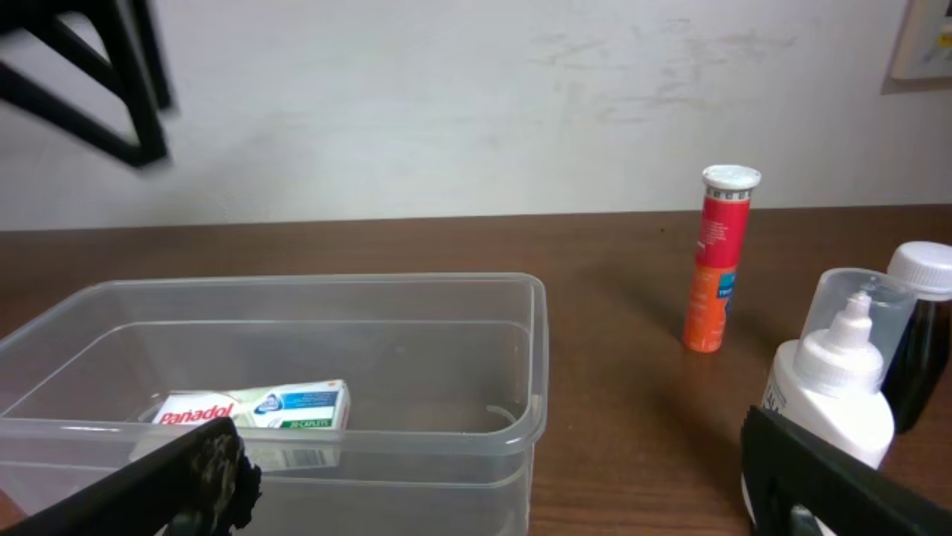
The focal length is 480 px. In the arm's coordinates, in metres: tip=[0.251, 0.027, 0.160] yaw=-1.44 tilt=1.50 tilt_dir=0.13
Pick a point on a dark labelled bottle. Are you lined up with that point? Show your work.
Dark labelled bottle: pixel (920, 265)
Going straight down, the gripper lands: below the picture
Offset right in the picture ~ 0.224 m
Offset up in the picture ~ 0.150 m
Picture right, in the arm's axes = (cos(yaw), sin(yaw)) = (cos(-1.44), sin(-1.44)) = (0.130, -0.991)
Picture up, in the arm's axes = (-sin(yaw), cos(yaw)) = (0.991, 0.130)
Move = offset right * picture right + offset up * picture up = 0.224 * (0.130, -0.991) + 0.150 * (0.991, 0.130) = (0.178, -0.202) m
Target = tip + move = (0.251, 0.027) + (0.178, -0.202) = (0.429, -0.175) m
Distance to move = sqrt(0.178**2 + (-0.202)**2) = 0.269 m
Lined up (within 0.02 m)? 0.269 >= 0.02, so no
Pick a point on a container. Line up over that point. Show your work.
Container: pixel (432, 341)
Going straight down, the gripper lands: below the picture
Offset right in the picture ~ -0.036 m
Offset up in the picture ~ 0.191 m
Picture right, in the arm's axes = (cos(yaw), sin(yaw)) = (cos(-1.44), sin(-1.44)) = (0.130, -0.991)
Picture up, in the arm's axes = (-sin(yaw), cos(yaw)) = (0.991, 0.130)
Move = offset right * picture right + offset up * picture up = -0.036 * (0.130, -0.991) + 0.191 * (0.991, 0.130) = (0.185, 0.061) m
Target = tip + move = (0.251, 0.027) + (0.185, 0.061) = (0.436, 0.088) m
Distance to move = sqrt(0.185**2 + 0.061**2) = 0.195 m
Already lined up (within 0.02 m)? 0.195 >= 0.02, so no
